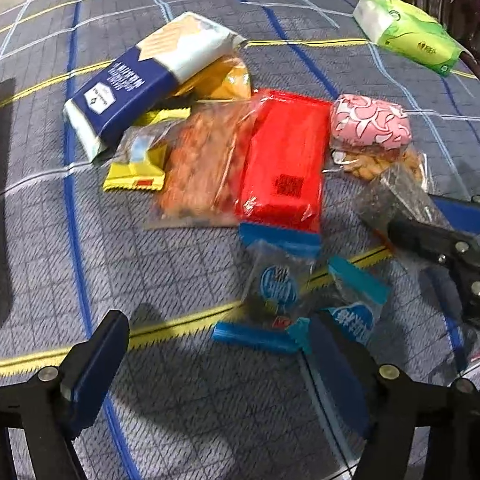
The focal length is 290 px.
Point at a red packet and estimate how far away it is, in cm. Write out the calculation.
Location: (282, 182)
Edges: (247, 154), (322, 165)
Span in the image = √((322 − 247)² + (165 − 154)²) = 76 px
Actual span ≈ 4.4 cm
Depth = focal length × actual span ÷ span in the image = 290 × 4.4 ÷ 76 = 16.8 cm
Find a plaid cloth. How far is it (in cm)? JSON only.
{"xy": [225, 436], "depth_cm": 11.5}
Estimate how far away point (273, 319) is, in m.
0.130
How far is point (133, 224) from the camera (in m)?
0.152
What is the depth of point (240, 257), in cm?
15.1
